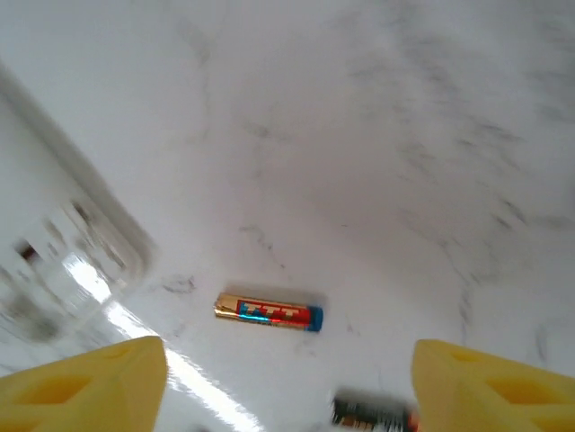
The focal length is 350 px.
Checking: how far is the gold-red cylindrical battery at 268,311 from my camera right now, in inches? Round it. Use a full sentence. The distance between the lens and the gold-red cylindrical battery at 268,311 is 5 in.
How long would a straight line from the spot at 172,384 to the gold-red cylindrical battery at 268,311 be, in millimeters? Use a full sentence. Measured point to point, the spot at 172,384 and the gold-red cylindrical battery at 268,311 are 55 mm apart.
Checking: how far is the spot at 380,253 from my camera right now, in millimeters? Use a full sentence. The camera sees the spot at 380,253 at a depth of 143 mm.
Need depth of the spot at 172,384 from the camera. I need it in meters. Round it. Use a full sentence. The spot at 172,384 lies at roughly 0.15 m from the camera.
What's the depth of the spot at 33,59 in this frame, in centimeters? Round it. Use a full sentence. The distance between the lens and the spot at 33,59 is 14 cm.
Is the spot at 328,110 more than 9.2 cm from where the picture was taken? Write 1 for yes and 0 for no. 1
